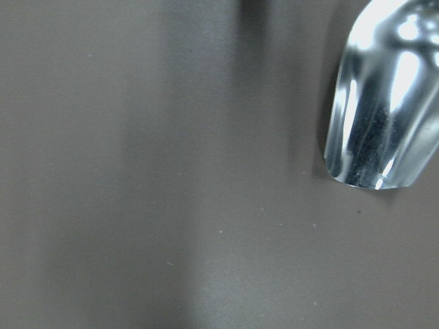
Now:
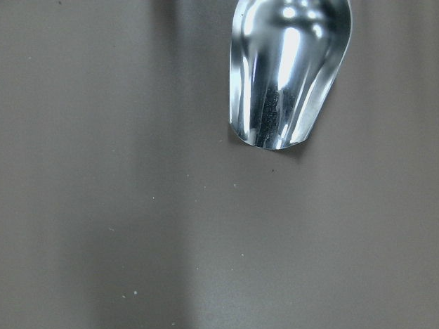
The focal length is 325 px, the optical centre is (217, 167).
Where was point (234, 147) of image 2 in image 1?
[318, 180]
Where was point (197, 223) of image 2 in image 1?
[268, 264]
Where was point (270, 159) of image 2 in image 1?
[357, 199]
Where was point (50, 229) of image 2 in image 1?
[100, 256]
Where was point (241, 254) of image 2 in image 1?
[315, 303]
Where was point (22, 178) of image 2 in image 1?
[71, 195]
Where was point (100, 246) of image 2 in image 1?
[156, 280]
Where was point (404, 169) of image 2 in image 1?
out of view
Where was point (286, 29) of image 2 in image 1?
[403, 52]
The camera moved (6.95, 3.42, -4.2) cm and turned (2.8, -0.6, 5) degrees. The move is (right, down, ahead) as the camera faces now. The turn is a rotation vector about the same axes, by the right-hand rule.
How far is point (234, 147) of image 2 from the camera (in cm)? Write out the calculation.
Match in image 1: (318, 180)
Lens distortion: small
Corrected for the turn = (318, 180) rotated by (-2.8, 0.6, -5) degrees = (323, 187)
Parallax in x = 323 - 234 = 89 px
Pixels from centre = 323 - 217 = 106 px
Depth = (focal length * move right - pixels from centre * move ahead) / parallax = (325 * 6.95 - 106 * (-4.2)) / 89 = (2258.75 - (-445.2)) / 89 = 2703.95 / 89 = 30.4 cm
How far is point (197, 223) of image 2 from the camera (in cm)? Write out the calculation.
Match in image 1: (268, 264)
Lens distortion: small
Corrected for the turn = (268, 264) rotated by (-2.8, 0.6, -5) degrees = (281, 277)
Parallax in x = 281 - 197 = 84 px
Pixels from centre = 281 - 217 = 64 px
Depth = (focal length * move right - pixels from centre * move ahead) / parallax = (325 * 6.95 - 64 * (-4.2)) / 84 = (2258.75 - (-268.8)) / 84 = 2527.55 / 84 = 30.1 cm
